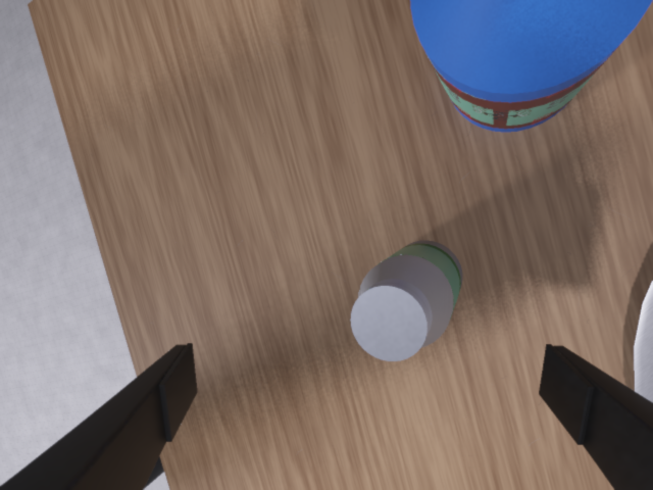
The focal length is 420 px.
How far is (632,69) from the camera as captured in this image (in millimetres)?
197

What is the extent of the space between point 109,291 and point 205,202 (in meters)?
1.13

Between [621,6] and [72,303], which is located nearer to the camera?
[621,6]

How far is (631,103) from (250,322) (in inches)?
10.02

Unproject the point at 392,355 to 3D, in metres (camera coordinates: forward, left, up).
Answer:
(0.161, -0.025, -0.043)

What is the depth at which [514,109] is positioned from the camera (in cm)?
15.4

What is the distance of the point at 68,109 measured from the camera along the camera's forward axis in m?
0.34

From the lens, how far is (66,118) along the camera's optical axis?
339 millimetres

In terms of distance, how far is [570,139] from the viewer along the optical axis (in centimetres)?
20.9

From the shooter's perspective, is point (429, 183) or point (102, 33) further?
point (102, 33)

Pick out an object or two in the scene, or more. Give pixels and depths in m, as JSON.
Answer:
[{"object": "bottle", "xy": [406, 300], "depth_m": 0.156}]

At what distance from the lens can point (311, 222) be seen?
0.883ft

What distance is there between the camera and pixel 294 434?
0.971 feet

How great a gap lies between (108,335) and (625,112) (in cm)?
139.8

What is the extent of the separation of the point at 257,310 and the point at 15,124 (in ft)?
4.75

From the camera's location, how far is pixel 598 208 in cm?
20.9

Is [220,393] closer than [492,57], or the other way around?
[492,57]

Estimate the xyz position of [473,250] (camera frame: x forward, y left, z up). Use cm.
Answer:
(23.4, -8.3, -0.3)
